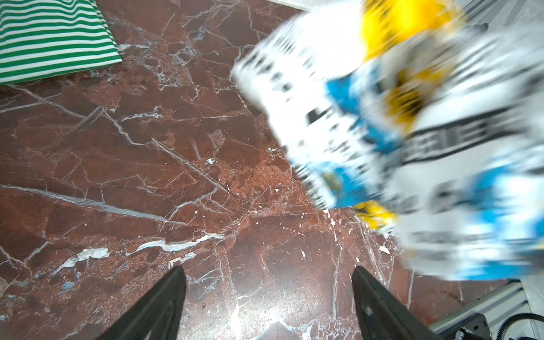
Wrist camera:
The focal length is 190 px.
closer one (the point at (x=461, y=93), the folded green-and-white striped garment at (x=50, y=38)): point at (x=461, y=93)
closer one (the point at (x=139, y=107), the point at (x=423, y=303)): point at (x=139, y=107)
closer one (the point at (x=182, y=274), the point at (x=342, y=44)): point at (x=182, y=274)
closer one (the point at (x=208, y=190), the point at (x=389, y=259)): point at (x=208, y=190)
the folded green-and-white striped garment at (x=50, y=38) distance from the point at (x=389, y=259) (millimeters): 649
